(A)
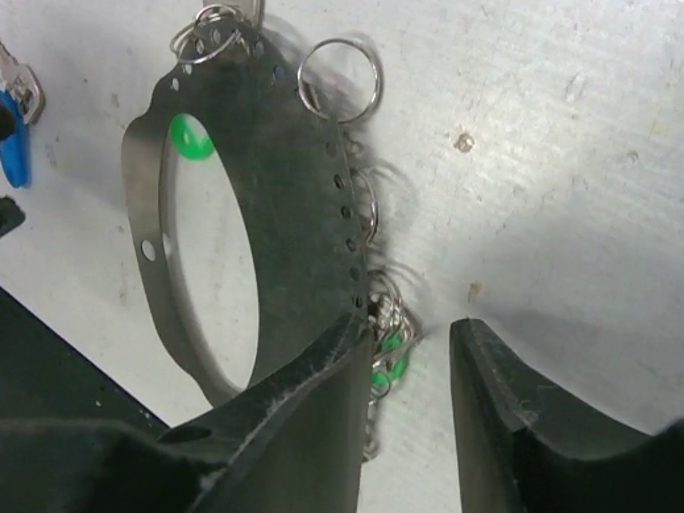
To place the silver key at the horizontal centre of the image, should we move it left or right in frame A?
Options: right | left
right
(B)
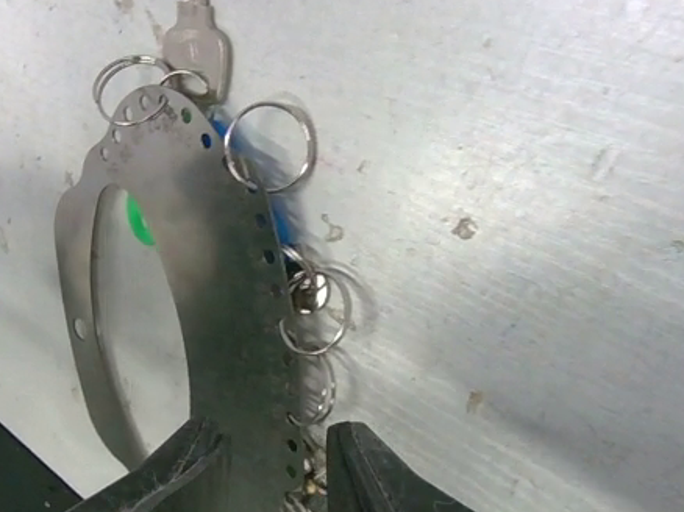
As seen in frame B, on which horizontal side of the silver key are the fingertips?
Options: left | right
right
